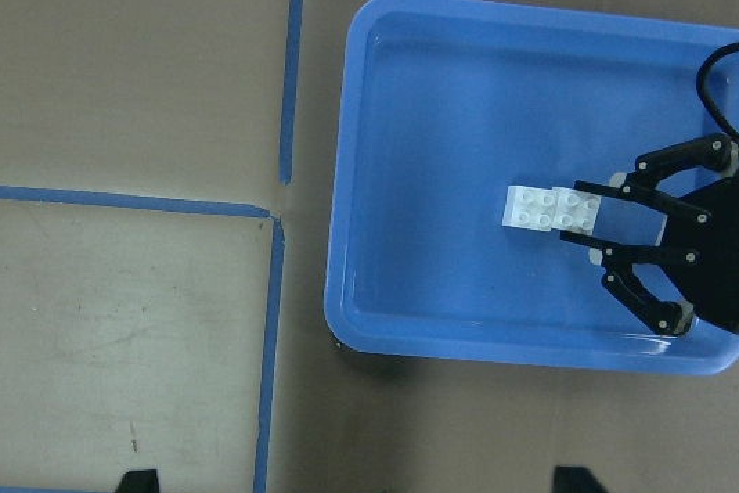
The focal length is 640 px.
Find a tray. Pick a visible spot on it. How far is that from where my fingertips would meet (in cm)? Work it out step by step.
Where the fingertips would meet: pixel (359, 475), depth ≈ 16.0 cm
Tray: pixel (473, 97), depth ≈ 50.4 cm
Ahead = object depth - fingertip depth = 50.4 - 16.0 = 34.4 cm
Right of the fingertips ≈ 11.7 cm
Down from the fingertips ≈ -17.3 cm
Straight-line distance = √(ahead² + right² + down²) = √(34.4² + 11.7² + (-17.3)²) = 40.2 cm
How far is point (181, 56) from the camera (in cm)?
49.1
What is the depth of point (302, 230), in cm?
50.7
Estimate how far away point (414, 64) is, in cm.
49.9
